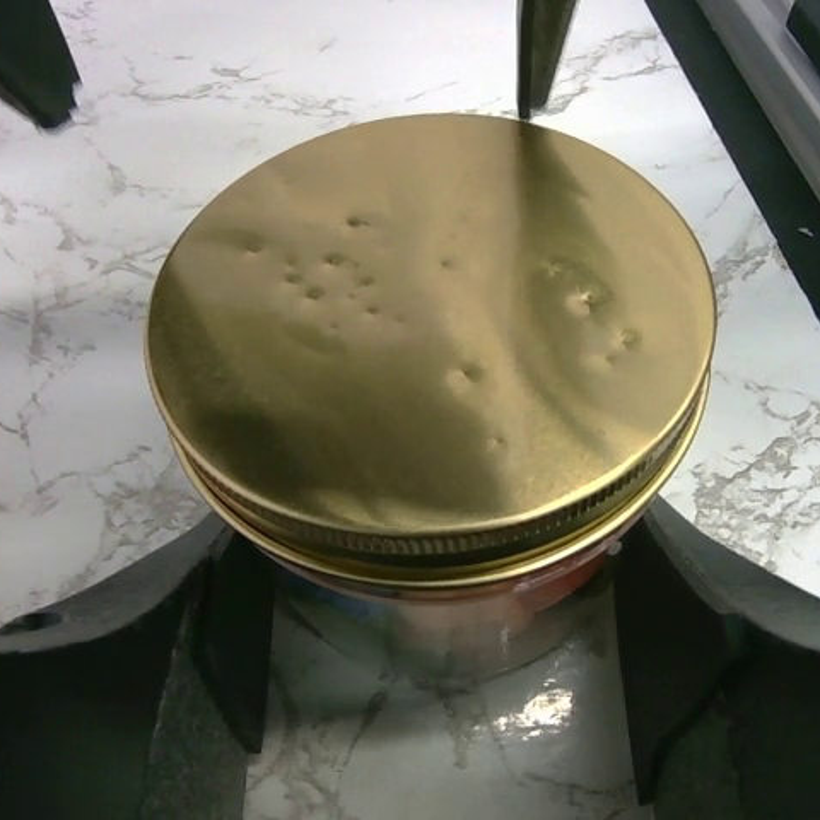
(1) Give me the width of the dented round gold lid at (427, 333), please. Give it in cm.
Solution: Roughly 7.6 cm.
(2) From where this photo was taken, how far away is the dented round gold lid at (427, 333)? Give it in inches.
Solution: Roughly 3.5 in from the viewpoint.
